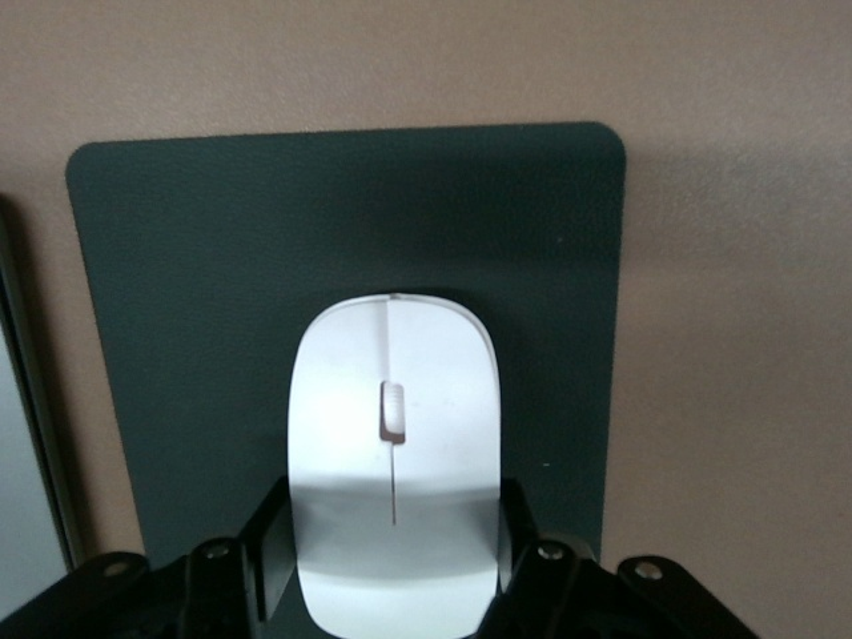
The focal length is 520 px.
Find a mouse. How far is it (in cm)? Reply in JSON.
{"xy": [394, 412], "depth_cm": 13.5}
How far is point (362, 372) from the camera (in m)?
0.134
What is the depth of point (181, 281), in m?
0.157
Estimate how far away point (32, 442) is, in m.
0.158
